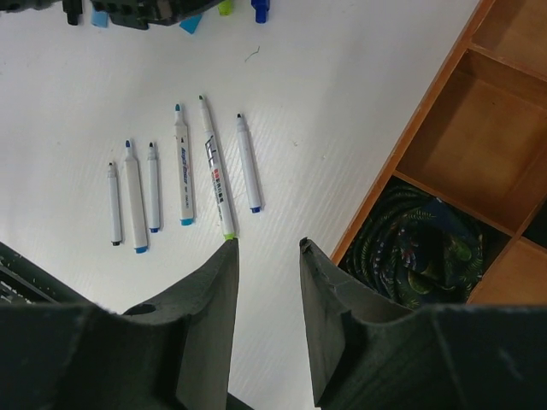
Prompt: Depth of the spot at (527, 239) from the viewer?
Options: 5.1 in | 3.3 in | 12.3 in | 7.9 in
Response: 7.9 in

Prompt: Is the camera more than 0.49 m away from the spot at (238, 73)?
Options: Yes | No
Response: No

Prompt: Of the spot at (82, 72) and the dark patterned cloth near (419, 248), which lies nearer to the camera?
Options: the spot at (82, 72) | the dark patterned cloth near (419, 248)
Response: the dark patterned cloth near (419, 248)

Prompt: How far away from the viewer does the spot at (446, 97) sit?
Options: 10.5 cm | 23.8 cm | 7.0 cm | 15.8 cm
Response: 23.8 cm

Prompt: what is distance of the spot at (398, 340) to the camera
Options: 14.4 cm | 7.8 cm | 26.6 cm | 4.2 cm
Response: 4.2 cm

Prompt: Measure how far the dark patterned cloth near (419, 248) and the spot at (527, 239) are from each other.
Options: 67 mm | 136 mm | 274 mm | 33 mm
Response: 67 mm

